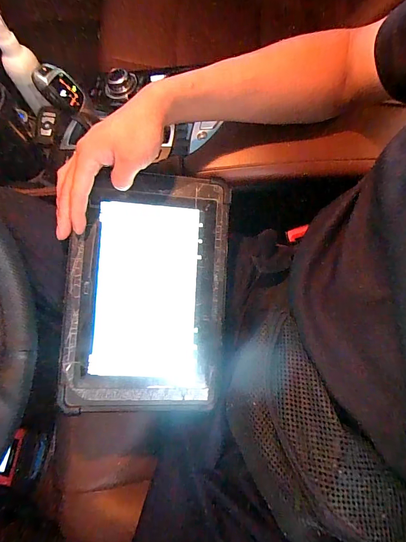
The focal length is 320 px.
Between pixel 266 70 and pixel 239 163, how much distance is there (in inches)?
4.73

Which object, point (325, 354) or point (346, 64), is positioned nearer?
point (325, 354)

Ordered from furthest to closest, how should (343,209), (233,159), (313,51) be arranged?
(233,159), (313,51), (343,209)

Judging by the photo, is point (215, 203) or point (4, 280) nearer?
point (4, 280)

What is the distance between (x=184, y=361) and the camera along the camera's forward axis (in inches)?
16.45

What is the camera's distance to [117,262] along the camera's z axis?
1.460 feet

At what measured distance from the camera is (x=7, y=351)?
32.2 cm

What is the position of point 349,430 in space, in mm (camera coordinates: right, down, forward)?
(124, 135, 269)

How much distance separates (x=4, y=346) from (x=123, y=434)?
259mm

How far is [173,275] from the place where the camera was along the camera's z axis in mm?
432

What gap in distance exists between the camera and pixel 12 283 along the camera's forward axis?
1.096 ft

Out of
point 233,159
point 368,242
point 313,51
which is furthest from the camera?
point 233,159

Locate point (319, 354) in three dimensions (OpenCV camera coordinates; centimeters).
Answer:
(11.0, 7.9, 29.9)

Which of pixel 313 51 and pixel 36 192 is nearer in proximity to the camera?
pixel 313 51

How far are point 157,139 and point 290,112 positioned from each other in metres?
0.188

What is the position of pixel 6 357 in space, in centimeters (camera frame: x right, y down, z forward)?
(-19.8, 8.7, 32.0)

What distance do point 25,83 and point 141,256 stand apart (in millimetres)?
378

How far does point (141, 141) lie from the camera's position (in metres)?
0.353

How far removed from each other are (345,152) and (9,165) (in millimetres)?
529

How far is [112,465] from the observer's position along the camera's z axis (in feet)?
1.588

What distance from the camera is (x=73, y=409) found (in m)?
0.385

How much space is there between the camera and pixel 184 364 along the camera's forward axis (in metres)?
0.417

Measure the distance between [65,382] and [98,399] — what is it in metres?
0.045
